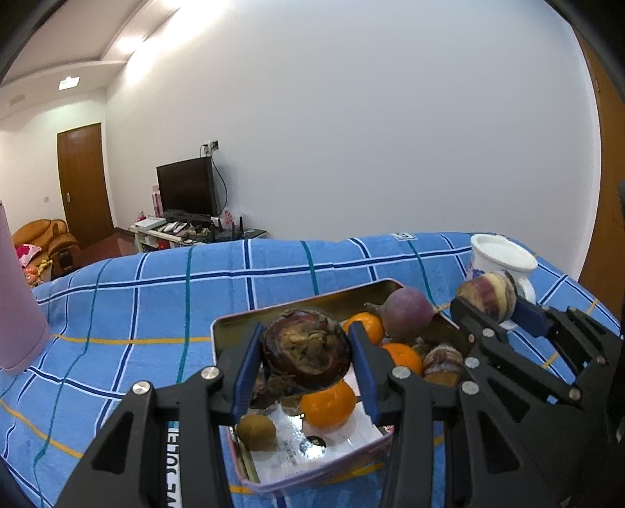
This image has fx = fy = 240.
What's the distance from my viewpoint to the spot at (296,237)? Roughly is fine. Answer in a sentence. The z-distance from the camera to the spot at (296,237) is 149 cm.
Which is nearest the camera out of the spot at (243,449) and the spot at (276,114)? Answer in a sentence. Of the spot at (276,114) and the spot at (243,449), the one nearer the lens is the spot at (243,449).
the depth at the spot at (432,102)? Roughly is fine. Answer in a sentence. Along the camera's viewing axis, the spot at (432,102) is 80 cm out.
